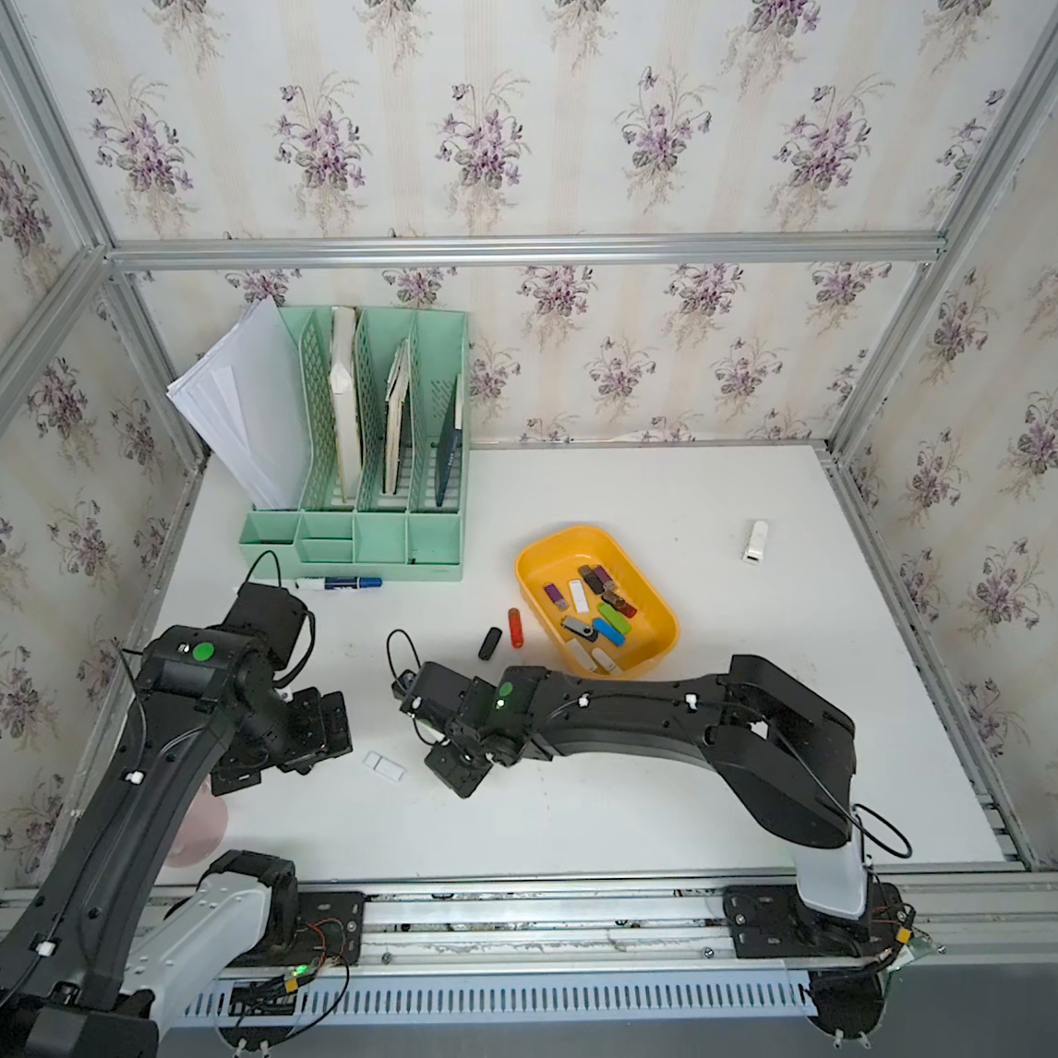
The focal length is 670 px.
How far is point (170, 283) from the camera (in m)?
1.012
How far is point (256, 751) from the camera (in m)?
0.601
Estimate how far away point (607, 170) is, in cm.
92.3
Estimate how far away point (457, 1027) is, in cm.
69.6
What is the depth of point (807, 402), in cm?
121.5
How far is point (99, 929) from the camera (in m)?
0.395
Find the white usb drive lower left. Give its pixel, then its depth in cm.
(389, 769), 86.0 cm
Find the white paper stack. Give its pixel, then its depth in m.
(245, 396), 0.972 m
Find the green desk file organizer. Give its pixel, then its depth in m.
(384, 475), 1.126 m
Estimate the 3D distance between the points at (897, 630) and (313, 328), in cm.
100.4
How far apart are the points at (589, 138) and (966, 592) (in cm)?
82.9
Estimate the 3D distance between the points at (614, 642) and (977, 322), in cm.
68.2
